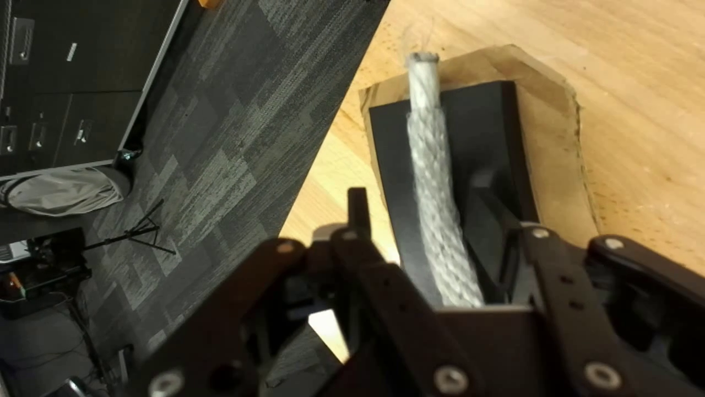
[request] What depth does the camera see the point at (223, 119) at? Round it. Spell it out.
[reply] one hundred ninety-one centimetres
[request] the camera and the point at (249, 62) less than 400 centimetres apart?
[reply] yep
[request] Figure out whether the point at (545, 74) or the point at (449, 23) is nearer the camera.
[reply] the point at (545, 74)
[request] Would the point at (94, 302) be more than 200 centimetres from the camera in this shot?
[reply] yep
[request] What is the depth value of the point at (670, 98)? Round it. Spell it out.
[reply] eighteen centimetres
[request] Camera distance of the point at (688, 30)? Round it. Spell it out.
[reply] seventeen centimetres
